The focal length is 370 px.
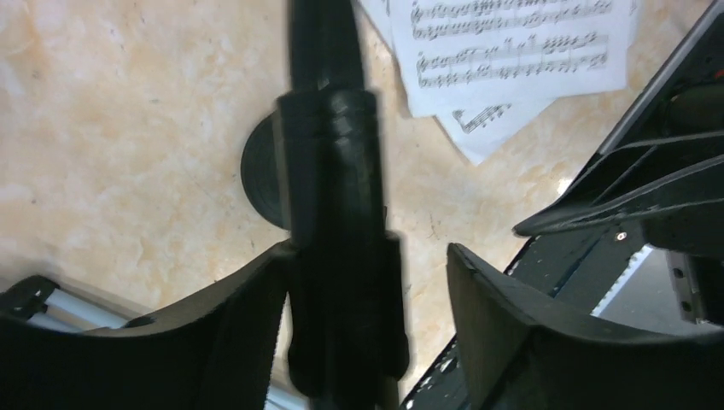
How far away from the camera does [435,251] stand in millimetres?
368

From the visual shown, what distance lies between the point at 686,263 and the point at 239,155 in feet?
1.036

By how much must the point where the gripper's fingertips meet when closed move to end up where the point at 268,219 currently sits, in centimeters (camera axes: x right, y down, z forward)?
(-8.9, -0.6, 18.0)

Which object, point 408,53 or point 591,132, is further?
point 591,132

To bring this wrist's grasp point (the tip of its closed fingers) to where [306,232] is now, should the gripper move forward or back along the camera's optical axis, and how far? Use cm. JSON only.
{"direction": "back", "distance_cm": 3.4}

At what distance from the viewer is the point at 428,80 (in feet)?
1.060

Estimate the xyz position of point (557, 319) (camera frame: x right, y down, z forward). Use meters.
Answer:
(0.038, 0.023, 0.074)

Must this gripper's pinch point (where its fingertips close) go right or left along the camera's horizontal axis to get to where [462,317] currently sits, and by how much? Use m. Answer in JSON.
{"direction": "right", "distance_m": 0.031}

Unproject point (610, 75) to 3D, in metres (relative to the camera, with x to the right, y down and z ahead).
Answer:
(0.223, -0.120, 0.337)

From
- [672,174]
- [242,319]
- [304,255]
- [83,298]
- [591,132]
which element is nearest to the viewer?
[242,319]

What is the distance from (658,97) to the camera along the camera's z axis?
0.359 meters

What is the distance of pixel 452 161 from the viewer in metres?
0.348

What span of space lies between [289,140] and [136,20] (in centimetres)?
26.0

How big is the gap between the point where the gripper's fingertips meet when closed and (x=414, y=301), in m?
0.247

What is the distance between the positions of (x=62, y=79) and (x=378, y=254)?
0.312 meters

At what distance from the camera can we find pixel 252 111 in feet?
1.017

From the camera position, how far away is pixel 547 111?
1.154ft

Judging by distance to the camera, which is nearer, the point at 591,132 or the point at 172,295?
the point at 172,295

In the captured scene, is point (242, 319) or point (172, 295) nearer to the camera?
point (242, 319)

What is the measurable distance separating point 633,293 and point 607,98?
22.3 centimetres

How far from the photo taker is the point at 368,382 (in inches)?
4.72

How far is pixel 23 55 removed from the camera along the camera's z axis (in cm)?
27.5

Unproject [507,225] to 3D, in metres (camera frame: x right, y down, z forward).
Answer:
(0.142, 0.020, 0.374)

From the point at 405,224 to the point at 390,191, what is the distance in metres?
0.036

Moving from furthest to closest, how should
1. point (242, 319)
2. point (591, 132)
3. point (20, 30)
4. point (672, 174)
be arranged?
point (591, 132) > point (20, 30) > point (672, 174) > point (242, 319)

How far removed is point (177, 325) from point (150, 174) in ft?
0.938

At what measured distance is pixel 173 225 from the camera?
1.057 feet
